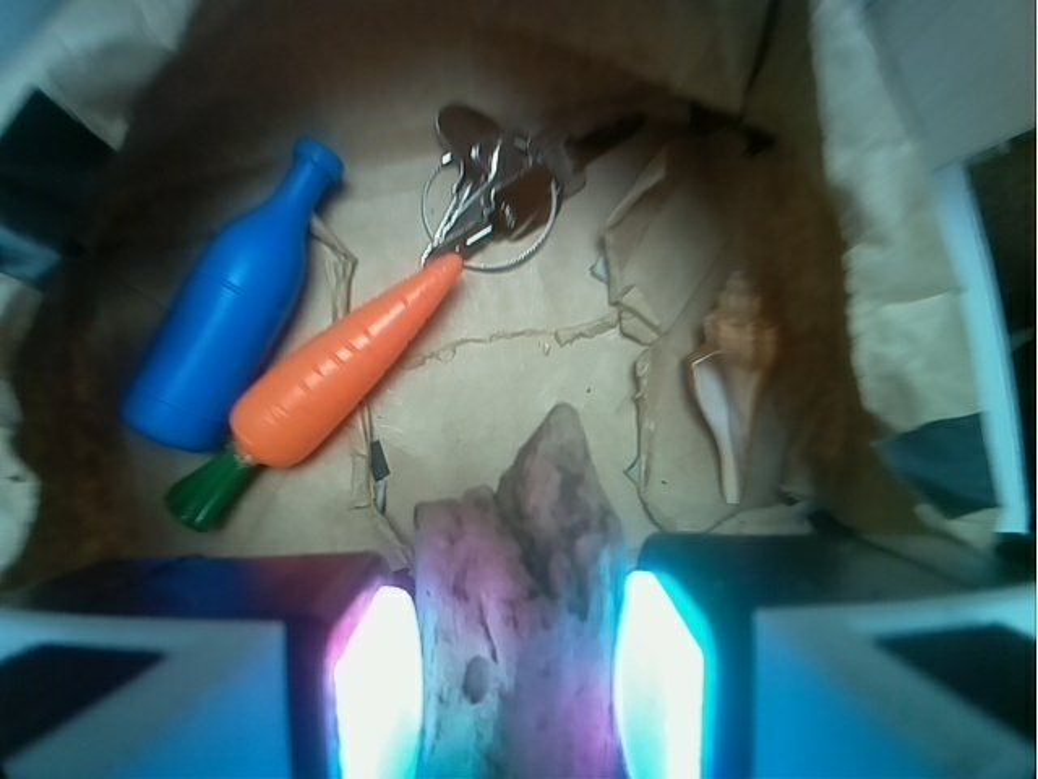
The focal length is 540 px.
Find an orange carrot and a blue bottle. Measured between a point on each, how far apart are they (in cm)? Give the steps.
Orange carrot: pixel (315, 388), depth ~ 17.4 cm
Blue bottle: pixel (229, 315), depth ~ 16.7 cm
Difference across the image ~ 3.4 cm
Depth difference = 17.4 - 16.7 = 0.7 cm
Total distance = sqrt(difference across the image**2 + depth difference**2) = sqrt(3.4**2 + 0.7**2) = 3.5 cm
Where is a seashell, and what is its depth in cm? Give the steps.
Pixel: (730, 369)
Opposite edges: (687, 375), (760, 394)
Apparent size = sqrt((760 - 687)**2 + (394 - 375)**2) = 75 px
Actual size ~ 2.7 cm
Depth = focal length * actual size / apparent size = 540 * 2.7 / 75 = 19.4 cm
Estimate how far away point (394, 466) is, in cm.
20.7
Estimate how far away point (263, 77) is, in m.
0.17
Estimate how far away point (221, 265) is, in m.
0.17
